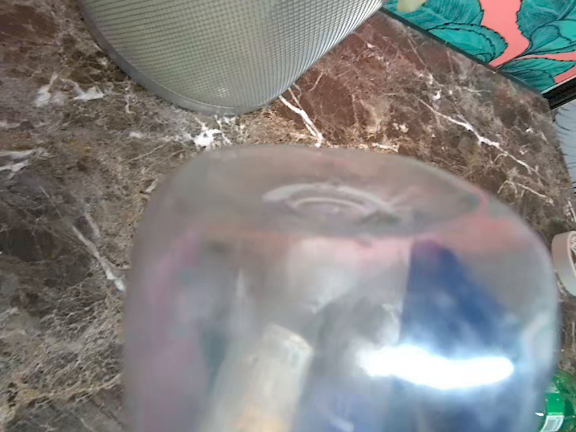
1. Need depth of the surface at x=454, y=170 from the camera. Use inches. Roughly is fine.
20 in
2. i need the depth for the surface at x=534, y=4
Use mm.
567 mm
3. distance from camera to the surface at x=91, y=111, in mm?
285 mm
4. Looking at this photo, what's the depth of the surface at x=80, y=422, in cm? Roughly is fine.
24 cm
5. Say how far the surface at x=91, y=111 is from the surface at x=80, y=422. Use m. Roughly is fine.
0.19 m
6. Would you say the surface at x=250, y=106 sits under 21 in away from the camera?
yes
